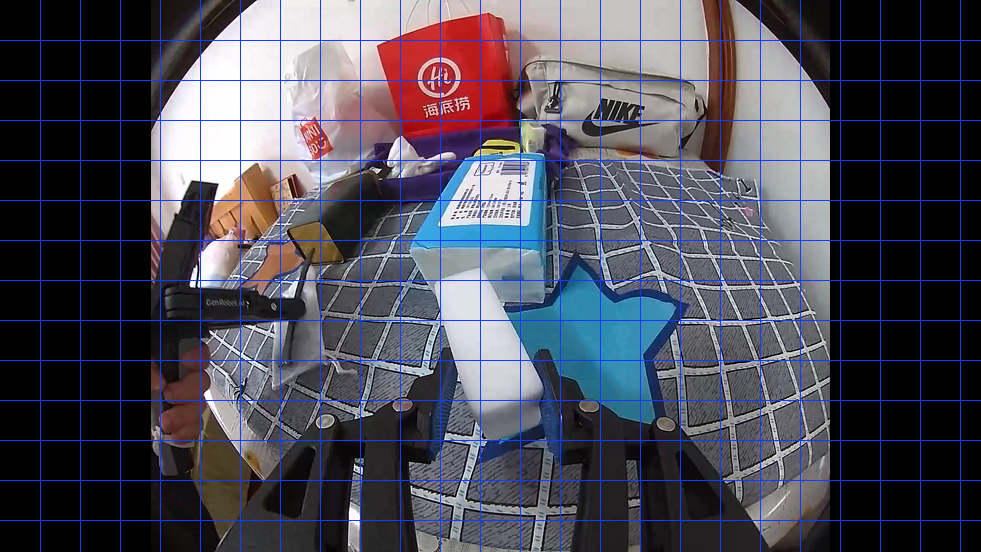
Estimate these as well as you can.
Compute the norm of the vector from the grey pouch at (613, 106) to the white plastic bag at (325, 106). 0.531 m.
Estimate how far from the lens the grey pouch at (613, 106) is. 0.332 m.
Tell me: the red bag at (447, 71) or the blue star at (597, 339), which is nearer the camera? The blue star.
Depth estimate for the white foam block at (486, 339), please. 0.110 m.
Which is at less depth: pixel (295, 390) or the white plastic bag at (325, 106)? Pixel (295, 390).
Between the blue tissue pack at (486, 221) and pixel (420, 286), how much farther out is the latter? 0.050 m.
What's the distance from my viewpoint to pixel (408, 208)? 0.318 m.
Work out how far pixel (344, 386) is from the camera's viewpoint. 0.165 m.
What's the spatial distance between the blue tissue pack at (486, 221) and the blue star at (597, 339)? 0.108 m.
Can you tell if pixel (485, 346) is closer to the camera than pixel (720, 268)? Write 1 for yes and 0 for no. 1
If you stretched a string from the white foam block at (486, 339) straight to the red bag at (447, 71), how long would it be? 0.486 m.
